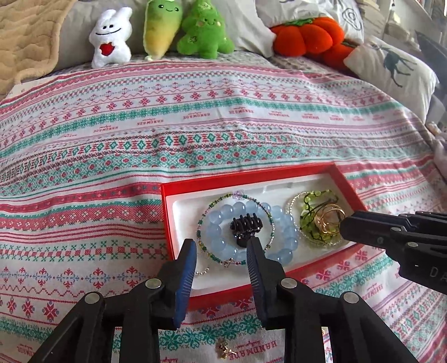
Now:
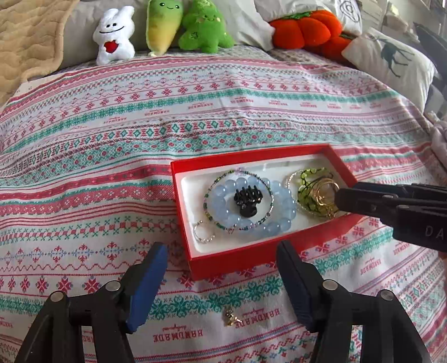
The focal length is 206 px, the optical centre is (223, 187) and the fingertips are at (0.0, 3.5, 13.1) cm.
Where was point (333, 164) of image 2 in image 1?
[339, 186]
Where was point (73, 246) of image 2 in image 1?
[58, 270]
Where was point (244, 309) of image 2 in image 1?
[239, 341]
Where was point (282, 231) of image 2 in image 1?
[283, 264]
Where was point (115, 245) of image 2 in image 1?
[101, 272]
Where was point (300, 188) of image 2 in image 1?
[302, 212]
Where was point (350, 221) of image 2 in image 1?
[354, 248]
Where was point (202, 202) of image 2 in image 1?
[196, 229]
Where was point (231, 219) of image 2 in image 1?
[227, 251]
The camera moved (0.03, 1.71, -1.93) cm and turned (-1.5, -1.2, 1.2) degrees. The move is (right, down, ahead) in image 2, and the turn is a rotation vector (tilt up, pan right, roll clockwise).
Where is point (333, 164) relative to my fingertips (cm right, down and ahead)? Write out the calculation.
Match in image 1: (339, 186)
Lens distortion: too large to triangulate
Depth ≈ 21.5 cm
Right of the camera ≈ 12.9 cm
Down from the camera ≈ -2.7 cm
Offset = (right, down, depth) - fingertips = (12.9, -2.7, 21.5) - (0.0, 3.5, 13.1) = (12.9, -6.2, 8.4) cm
Between the fingers? no
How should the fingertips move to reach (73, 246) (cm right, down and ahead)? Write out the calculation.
Match in image 1: (58, 270)
Lens distortion: too large to triangulate
Depth ≈ 15.4 cm
Right of the camera ≈ -14.4 cm
Down from the camera ≈ 5.6 cm
Offset = (right, down, depth) - fingertips = (-14.4, 5.6, 15.4) - (0.0, 3.5, 13.1) = (-14.4, 2.1, 2.3) cm
Between the fingers? no
